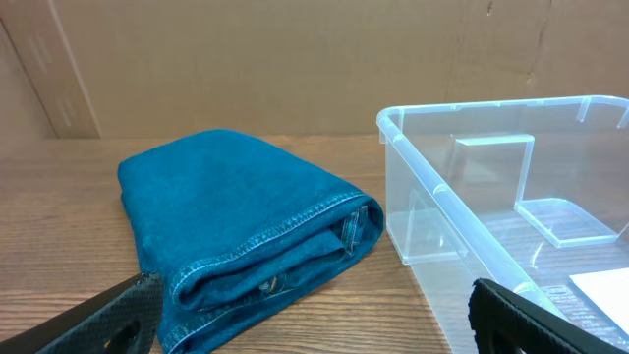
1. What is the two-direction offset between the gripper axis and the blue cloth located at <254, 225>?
left 54 mm, then down 91 mm
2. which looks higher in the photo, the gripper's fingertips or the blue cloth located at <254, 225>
the blue cloth located at <254, 225>
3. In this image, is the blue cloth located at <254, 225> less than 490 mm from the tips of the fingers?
yep
